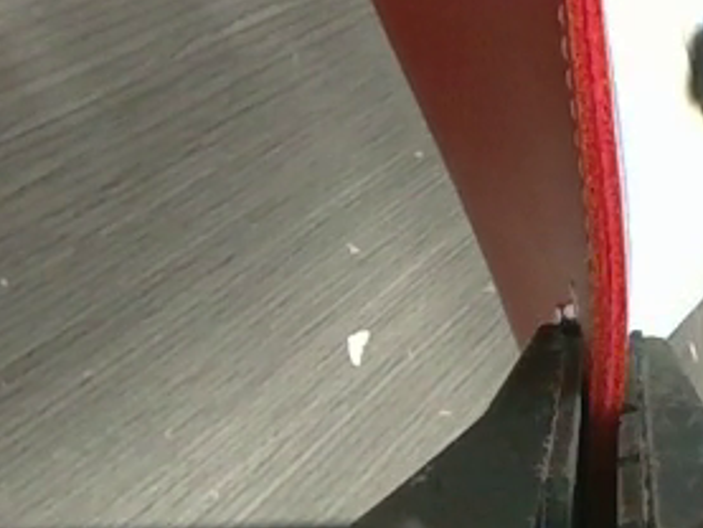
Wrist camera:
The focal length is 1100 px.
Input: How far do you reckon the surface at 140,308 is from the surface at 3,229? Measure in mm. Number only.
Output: 35
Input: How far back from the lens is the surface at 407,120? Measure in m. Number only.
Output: 0.342
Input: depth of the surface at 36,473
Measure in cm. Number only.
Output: 24.5
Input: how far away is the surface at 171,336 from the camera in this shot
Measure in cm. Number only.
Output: 27.2
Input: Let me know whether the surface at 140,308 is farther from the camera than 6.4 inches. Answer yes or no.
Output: Yes.
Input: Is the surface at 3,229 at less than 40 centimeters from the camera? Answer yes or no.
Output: Yes.
